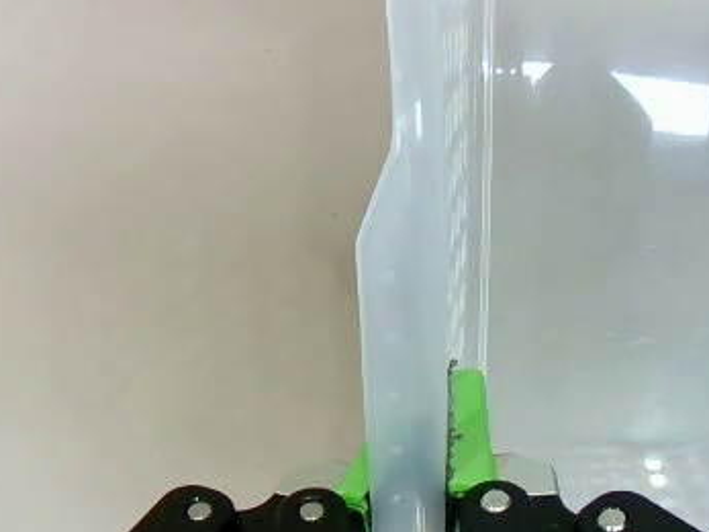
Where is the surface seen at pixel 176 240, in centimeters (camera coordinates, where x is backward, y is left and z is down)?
(-24.8, 6.1, -0.8)

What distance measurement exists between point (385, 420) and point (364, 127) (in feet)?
0.389

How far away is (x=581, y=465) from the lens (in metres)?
0.239

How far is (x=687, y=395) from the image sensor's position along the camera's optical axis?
0.223 meters

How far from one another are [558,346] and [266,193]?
0.342 ft

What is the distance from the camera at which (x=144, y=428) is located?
285mm

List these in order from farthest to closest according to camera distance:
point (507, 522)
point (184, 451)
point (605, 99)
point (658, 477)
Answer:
point (184, 451), point (658, 477), point (605, 99), point (507, 522)

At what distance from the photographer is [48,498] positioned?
323 millimetres

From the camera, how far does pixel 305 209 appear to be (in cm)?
23.0

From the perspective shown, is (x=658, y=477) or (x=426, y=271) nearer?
(x=426, y=271)

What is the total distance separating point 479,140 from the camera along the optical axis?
0.206m

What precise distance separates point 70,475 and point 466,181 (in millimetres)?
225

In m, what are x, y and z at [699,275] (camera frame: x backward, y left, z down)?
(-0.208, -0.105, 0.004)

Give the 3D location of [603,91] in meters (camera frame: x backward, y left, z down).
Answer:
(-0.196, -0.070, -0.049)

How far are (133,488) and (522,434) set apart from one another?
0.167m

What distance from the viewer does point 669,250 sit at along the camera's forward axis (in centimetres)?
20.8

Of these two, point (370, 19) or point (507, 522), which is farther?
point (370, 19)

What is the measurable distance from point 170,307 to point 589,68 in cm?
16.2

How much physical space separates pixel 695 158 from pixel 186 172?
159 millimetres

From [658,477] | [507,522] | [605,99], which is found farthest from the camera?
[658,477]

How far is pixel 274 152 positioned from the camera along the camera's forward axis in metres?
0.226

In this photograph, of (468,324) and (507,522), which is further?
(468,324)

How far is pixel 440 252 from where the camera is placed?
0.377 feet
